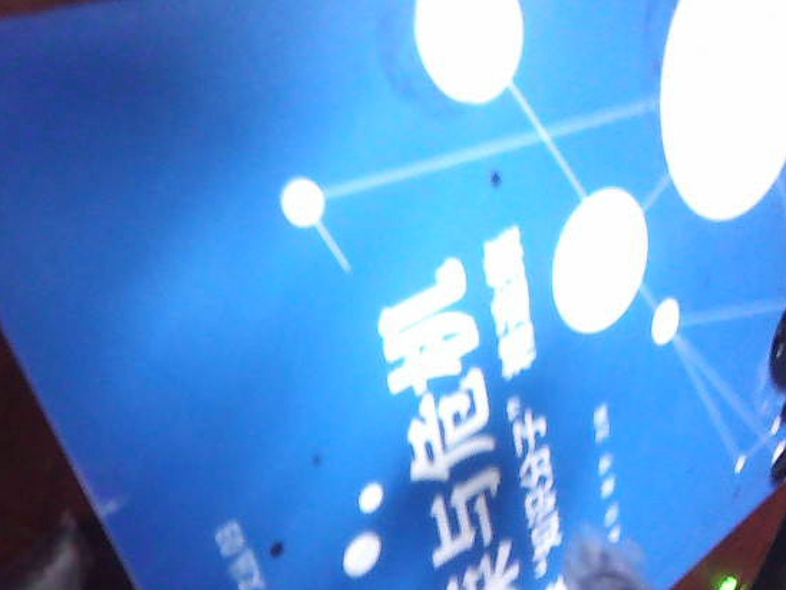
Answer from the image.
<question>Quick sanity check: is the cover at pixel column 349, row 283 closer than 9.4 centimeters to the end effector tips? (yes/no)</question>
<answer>yes</answer>
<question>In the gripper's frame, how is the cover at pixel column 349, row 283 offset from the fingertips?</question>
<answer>right 0.4 centimeters, up 3.6 centimeters, forward 1.8 centimeters</answer>
